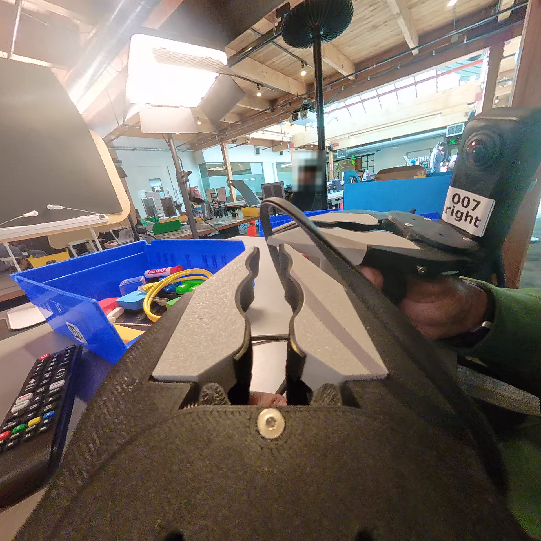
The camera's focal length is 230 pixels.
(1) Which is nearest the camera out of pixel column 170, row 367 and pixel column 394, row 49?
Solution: pixel column 170, row 367
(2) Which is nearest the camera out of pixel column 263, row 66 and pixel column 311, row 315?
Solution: pixel column 311, row 315
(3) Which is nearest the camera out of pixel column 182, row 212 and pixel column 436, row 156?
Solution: pixel column 182, row 212
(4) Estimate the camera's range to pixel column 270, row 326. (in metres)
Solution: 0.30 m
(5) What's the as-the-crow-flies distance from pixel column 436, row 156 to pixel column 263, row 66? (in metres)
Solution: 4.04 m
